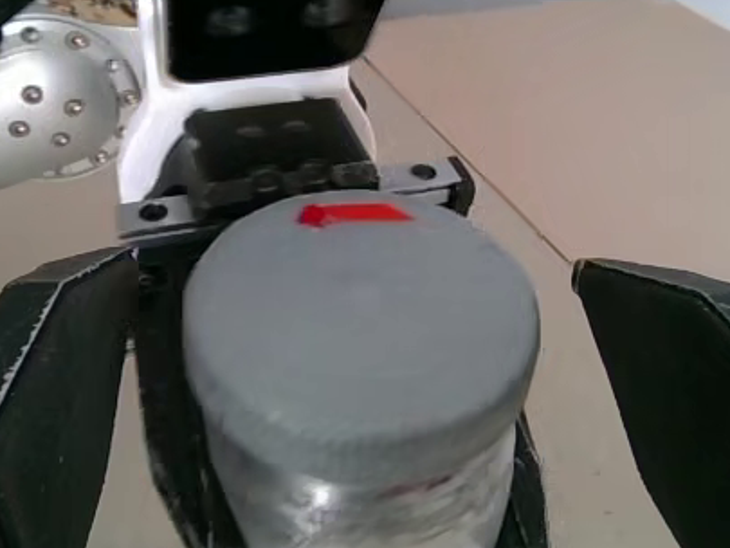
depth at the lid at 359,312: 87 millimetres
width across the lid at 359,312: 43 millimetres
